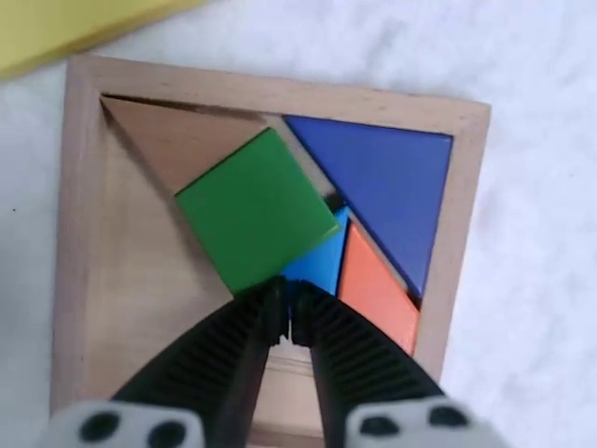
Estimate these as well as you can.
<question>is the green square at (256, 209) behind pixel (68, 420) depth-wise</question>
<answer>yes</answer>
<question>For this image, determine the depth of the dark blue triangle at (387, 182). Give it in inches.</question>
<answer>Close to 4.6 inches.</answer>
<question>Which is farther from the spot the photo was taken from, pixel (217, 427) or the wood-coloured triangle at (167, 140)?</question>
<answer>It's the wood-coloured triangle at (167, 140).</answer>
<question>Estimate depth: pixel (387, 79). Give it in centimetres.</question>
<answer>It's 12.2 centimetres away.</answer>
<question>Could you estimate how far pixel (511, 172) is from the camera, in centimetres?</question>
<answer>The depth is 12.6 centimetres.</answer>
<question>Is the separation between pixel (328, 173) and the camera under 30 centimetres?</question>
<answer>yes</answer>
